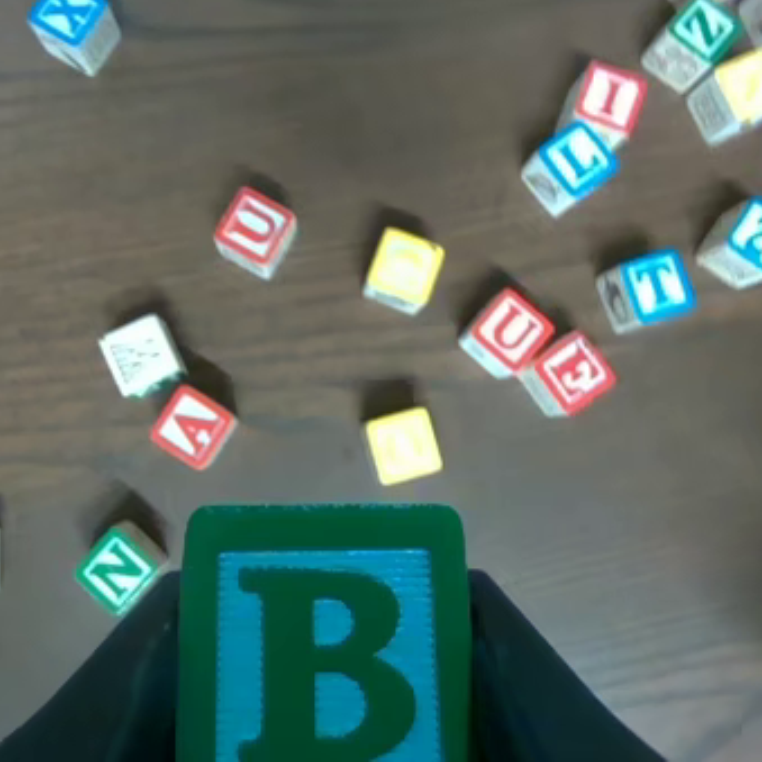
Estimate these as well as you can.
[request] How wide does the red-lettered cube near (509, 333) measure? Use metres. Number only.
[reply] 0.036
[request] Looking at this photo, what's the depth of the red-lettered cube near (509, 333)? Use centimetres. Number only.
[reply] 34.4
